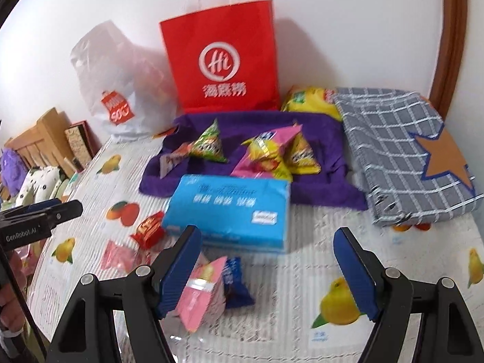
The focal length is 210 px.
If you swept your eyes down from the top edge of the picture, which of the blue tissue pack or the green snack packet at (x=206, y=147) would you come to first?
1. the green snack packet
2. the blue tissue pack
1
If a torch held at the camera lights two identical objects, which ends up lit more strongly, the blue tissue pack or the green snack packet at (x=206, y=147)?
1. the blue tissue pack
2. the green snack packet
1
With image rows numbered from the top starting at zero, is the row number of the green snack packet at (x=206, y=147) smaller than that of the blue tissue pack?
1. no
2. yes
2
